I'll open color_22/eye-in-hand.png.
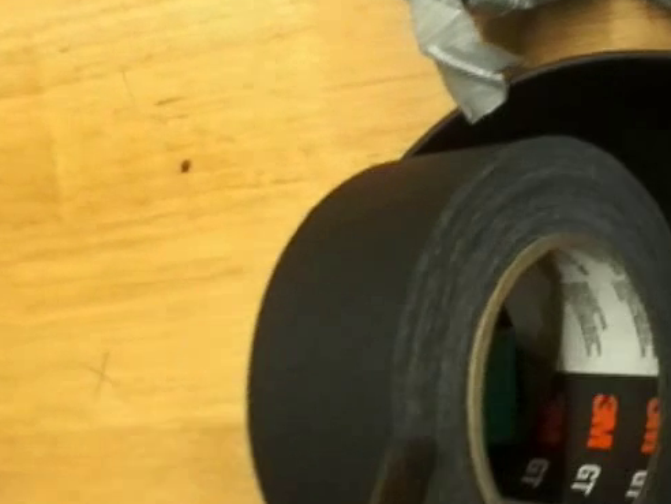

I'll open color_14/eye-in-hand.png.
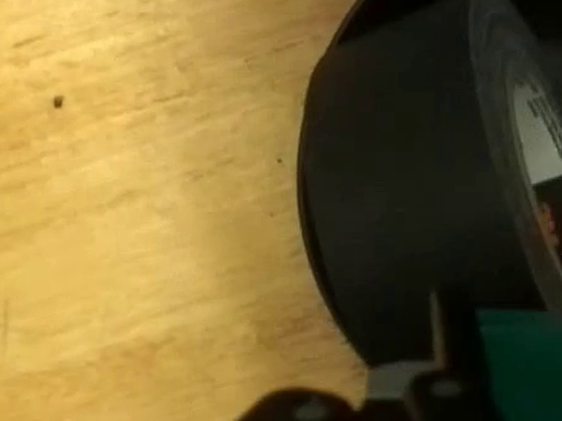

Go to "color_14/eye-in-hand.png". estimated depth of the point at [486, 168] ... 20.1 cm
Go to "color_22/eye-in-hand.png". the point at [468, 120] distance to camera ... 27.0 cm
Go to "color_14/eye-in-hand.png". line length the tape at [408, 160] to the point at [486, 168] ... 2.0 cm
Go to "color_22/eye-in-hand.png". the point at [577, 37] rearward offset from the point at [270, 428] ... 10.0 cm
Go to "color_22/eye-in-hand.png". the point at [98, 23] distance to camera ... 39.4 cm
